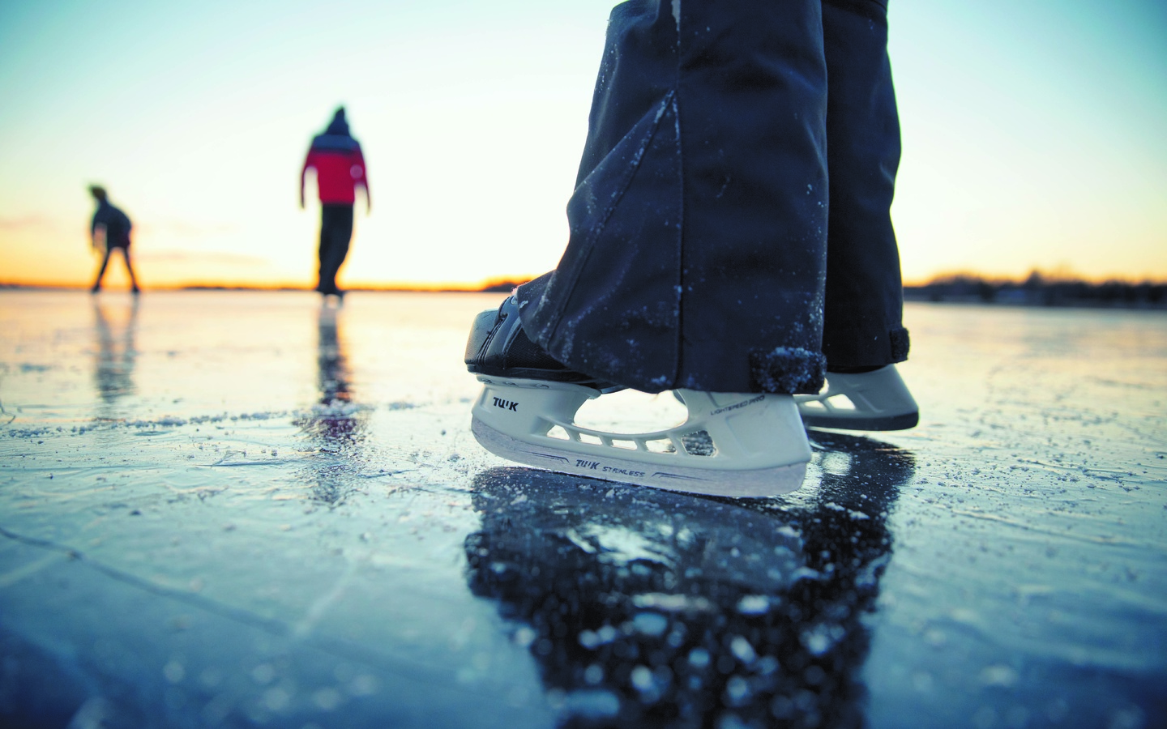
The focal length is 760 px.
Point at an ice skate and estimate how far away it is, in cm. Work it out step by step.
Position in the image: (639, 458)
Opposite edges: (468, 368), (804, 471)
Apparent size = √((804 - 468)² + (471 - 368)²) = 351 px
Real size ≈ 29.5 cm
Distance = focal length · real size / apparent size = 760 · 29.5 / 351 = 63.9 cm
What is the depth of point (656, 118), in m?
0.553
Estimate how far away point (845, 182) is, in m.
0.732
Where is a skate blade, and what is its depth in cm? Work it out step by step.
Position in the image: (643, 471)
Opposite edges: (475, 437), (795, 489)
Apparent size = √((795 - 475)² + (489 - 437)²) = 324 px
Real size ≈ 25.6 cm
Distance = focal length · real size / apparent size = 760 · 25.6 / 324 = 60.0 cm
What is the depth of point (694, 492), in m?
0.582
